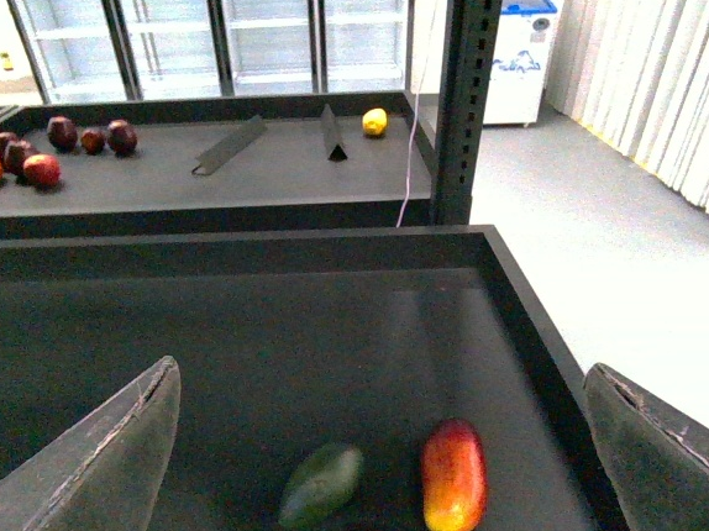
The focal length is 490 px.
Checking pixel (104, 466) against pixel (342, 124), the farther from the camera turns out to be pixel (342, 124).
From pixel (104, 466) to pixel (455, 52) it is 73.0 cm.
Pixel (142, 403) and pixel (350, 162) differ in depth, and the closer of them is pixel (142, 403).
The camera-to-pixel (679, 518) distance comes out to 7.7 cm.
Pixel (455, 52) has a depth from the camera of 69.6 cm.
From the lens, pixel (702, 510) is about 7.3 cm away.
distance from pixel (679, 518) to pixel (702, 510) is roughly 0.5 cm
